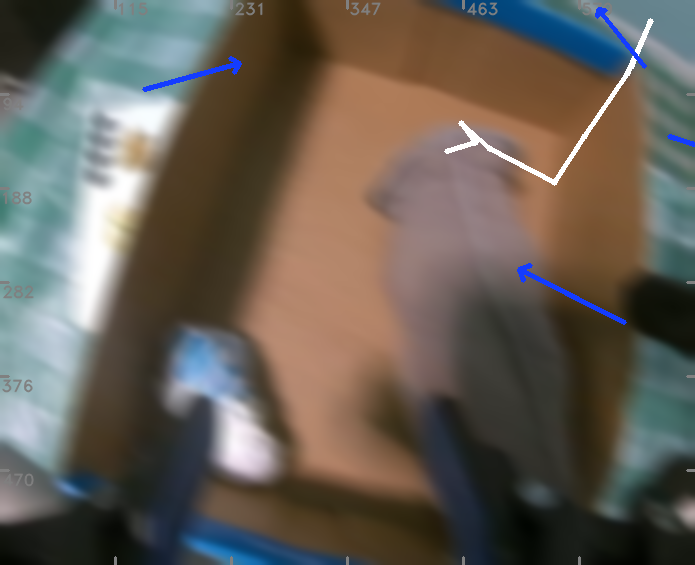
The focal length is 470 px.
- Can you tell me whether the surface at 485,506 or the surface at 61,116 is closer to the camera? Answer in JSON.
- {"value": "surface at 485,506"}
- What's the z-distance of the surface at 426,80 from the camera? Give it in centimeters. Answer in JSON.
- {"value_cm": 31.2}
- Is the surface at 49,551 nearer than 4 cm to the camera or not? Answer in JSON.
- {"value": false}
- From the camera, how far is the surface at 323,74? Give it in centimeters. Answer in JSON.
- {"value_cm": 31.4}
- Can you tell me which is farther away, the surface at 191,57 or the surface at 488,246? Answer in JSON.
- {"value": "surface at 191,57"}
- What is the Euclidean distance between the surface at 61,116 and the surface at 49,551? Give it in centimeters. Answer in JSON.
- {"value_cm": 33.2}
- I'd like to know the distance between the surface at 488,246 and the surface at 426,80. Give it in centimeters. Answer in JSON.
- {"value_cm": 15.6}
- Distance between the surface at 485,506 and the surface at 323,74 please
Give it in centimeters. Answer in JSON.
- {"value_cm": 30.9}
